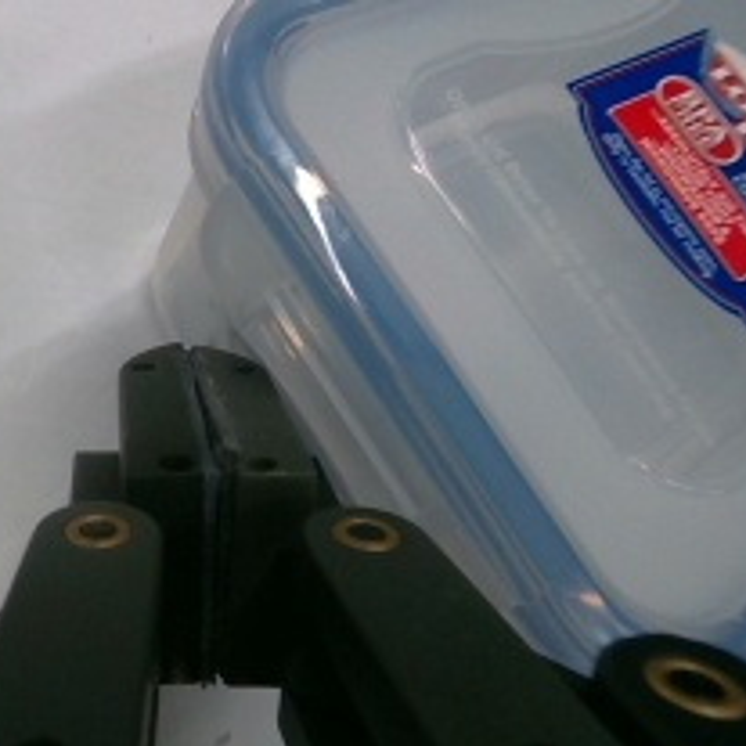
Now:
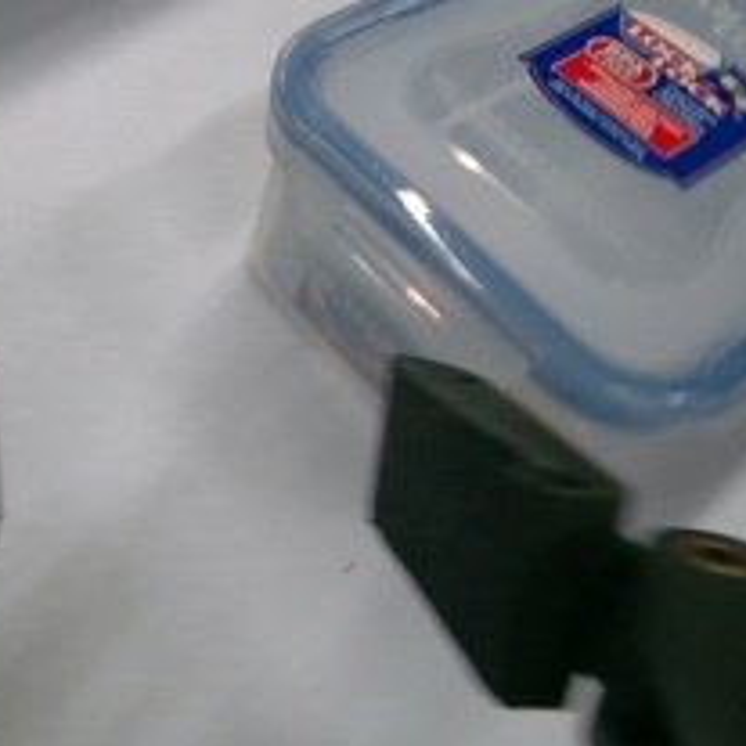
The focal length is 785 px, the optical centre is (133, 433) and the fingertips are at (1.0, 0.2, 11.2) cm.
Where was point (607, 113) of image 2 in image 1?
[671, 197]
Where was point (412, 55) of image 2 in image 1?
[419, 54]
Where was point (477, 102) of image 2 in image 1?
[500, 148]
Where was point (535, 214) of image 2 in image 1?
[556, 347]
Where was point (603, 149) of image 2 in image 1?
[660, 254]
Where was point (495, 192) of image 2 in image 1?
[506, 302]
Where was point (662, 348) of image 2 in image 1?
[693, 582]
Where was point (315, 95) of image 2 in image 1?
[269, 90]
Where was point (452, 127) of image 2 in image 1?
[458, 183]
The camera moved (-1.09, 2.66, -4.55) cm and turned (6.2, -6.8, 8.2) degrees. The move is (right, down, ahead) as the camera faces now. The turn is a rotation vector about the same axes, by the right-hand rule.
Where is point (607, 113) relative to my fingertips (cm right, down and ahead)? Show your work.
Same point in image 1: (671, 197)
Lens distortion: small
Corrected for the turn = (671, 197) rotated by (-6.2, 6.8, -8.2) degrees = (762, 185)
Parallax in x = 762 − 607 = 155 px
Pixels from centre = 762 − 133 = 629 px
Depth = (focal length × move right − pixels from centre × move ahead) / parallax = (785 × (-1.09) − 629 × (-4.55)) / 155 = (-855.65 − (-2861.95)) / 155 = 2006.3 / 155 = 12.9 cm
Right of the camera = (x − centre x) × depth / focal length = (607 − 133) × 12.9 / 785 = 7.8 cm
Down from the camera = (y − centre y) × depth / focal length = (113 − 433) × 12.9 / 785 = -5.3 cm
Offset = (right, down, depth) − fingertips = (7.8, -5.3, 12.9) − (1.0, 0.2, 11.2) = (6.8, -5.5, 1.7) cm
If I closed now, would that point be between the fingertips? no
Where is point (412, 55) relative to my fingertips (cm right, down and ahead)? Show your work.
Same point in image 1: (419, 54)
Lens distortion: small
Corrected for the turn = (419, 54) rotated by (-6.2, 6.8, -8.2) degrees = (460, 96)
Parallax in x = 460 − 412 = 48 px
Pixels from centre = 460 − 133 = 327 px
Depth = (focal length × move right − pixels from centre × move ahead) / parallax = (785 × (-1.09) − 327 × (-4.55)) / 48 = (-855.65 − (-1487.85)) / 48 = 632.2 / 48 = 13.2 cm
Right of the camera = (x − centre x) × depth / focal length = (412 − 133) × 13.2 / 785 = 4.7 cm
Down from the camera = (y − centre y) × depth / focal length = (55 − 433) × 13.2 / 785 = -6.4 cm
Offset = (right, down, depth) − fingertips = (4.7, -6.4, 13.2) − (1.0, 0.2, 11.2) = (3.7, -6.6, 2.0) cm
If I closed now, would that point be between the fingertips? no
